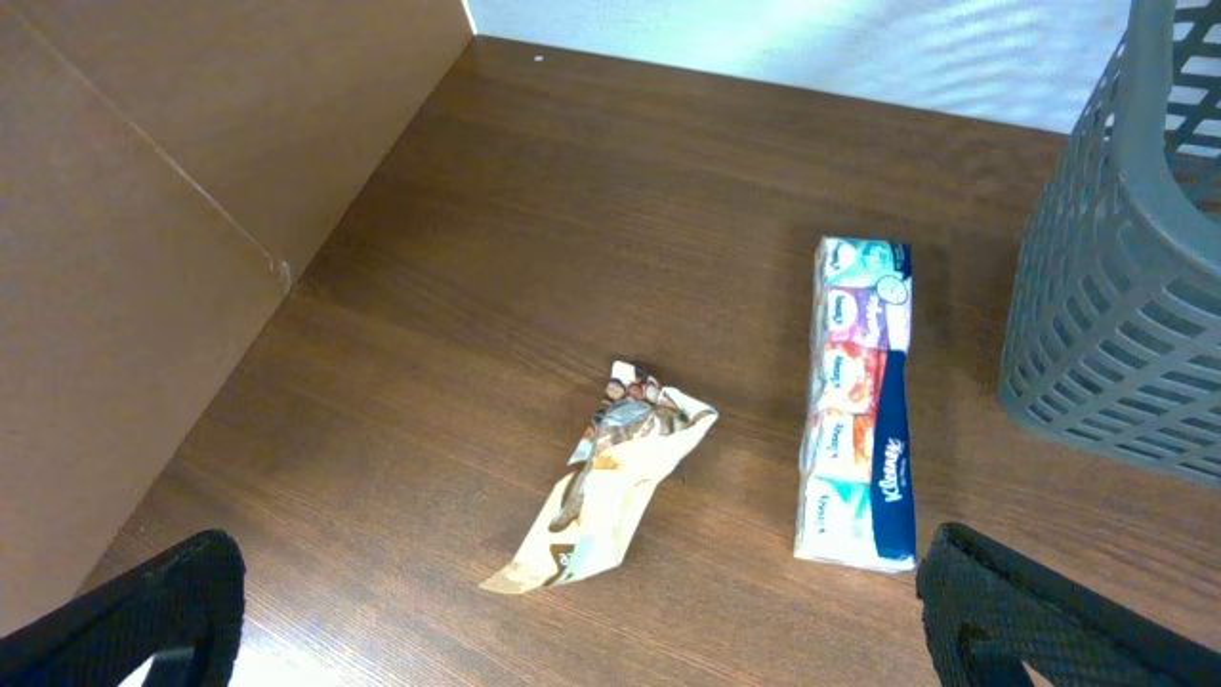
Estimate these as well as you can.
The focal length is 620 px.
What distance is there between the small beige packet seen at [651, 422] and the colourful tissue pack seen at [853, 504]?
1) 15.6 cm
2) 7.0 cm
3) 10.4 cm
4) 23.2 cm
1)

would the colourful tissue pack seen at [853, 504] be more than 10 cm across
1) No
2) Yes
1)

